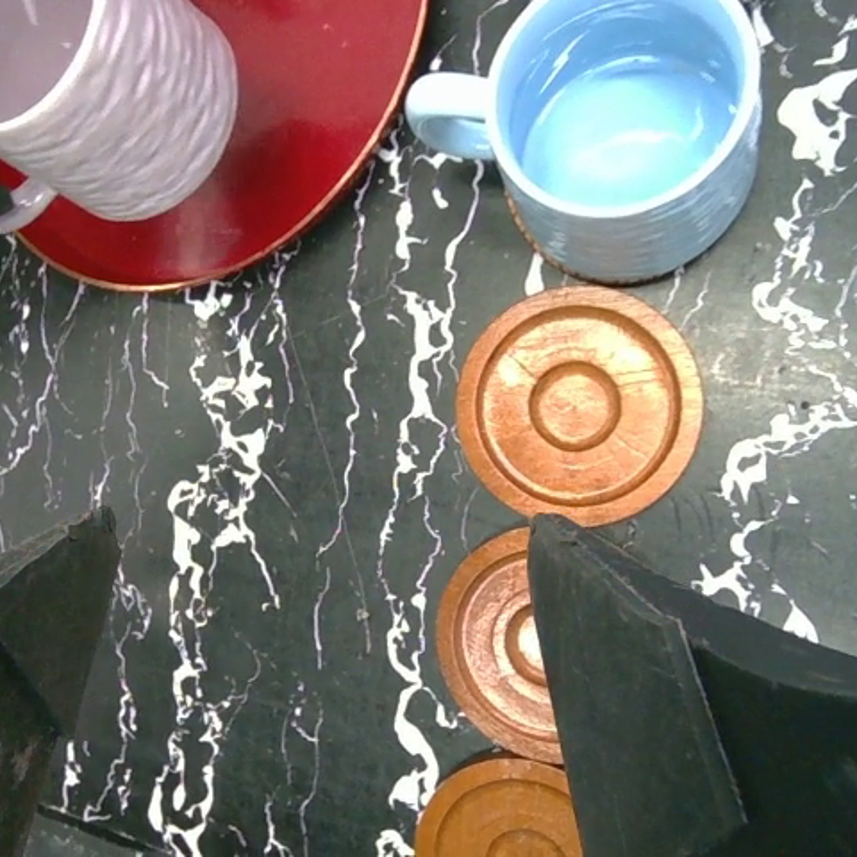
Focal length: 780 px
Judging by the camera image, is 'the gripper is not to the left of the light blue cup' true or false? False
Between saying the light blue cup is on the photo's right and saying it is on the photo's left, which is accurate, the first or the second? The first
